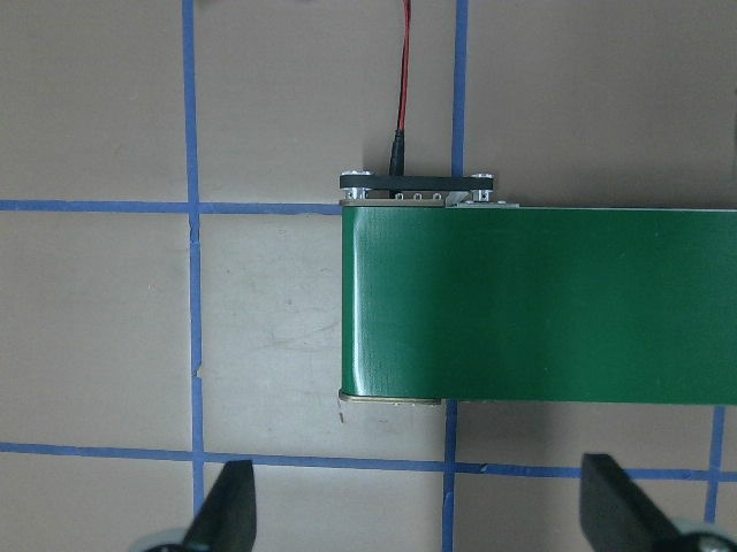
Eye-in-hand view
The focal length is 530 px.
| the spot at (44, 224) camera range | 0.498 m. |
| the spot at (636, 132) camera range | 0.459 m. |
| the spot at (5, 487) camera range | 0.528 m. |
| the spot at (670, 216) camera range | 0.396 m. |
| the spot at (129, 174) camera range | 0.488 m. |
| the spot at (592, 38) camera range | 0.453 m. |
